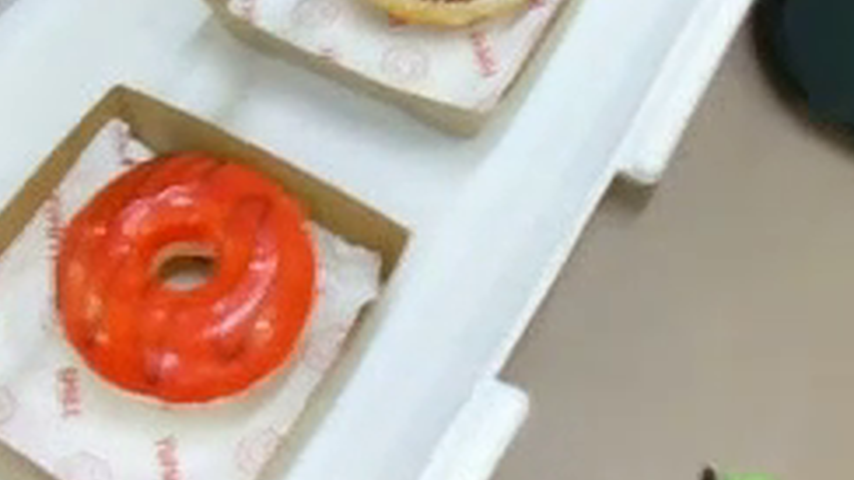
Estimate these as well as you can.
Question: Is the donut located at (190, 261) thinner than 8 inches in width?
Answer: Yes

Question: To be horizontally centred in the wrist-camera photo, does the donut need to move right or left?
Answer: Right

